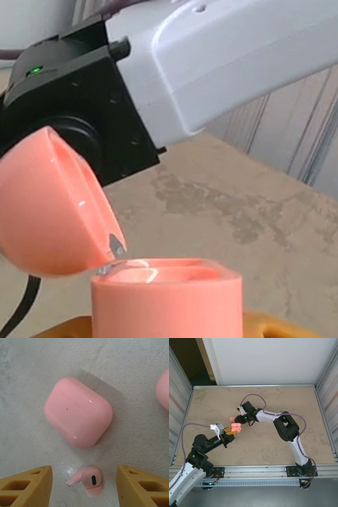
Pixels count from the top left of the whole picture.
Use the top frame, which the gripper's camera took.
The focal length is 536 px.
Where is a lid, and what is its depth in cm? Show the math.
Location: (41, 204)
Endpoints: (11, 148), (78, 273)
Span in pixels = sqrt((78 - 11)^2 + (273 - 148)^2) = 142 px
Actual span ≈ 1.9 cm
Depth = focal length * actual span / span in pixels = 536 * 1.9 / 142 = 7.2 cm
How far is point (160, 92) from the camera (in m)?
0.231
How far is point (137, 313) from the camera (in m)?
0.065
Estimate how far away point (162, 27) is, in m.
0.230
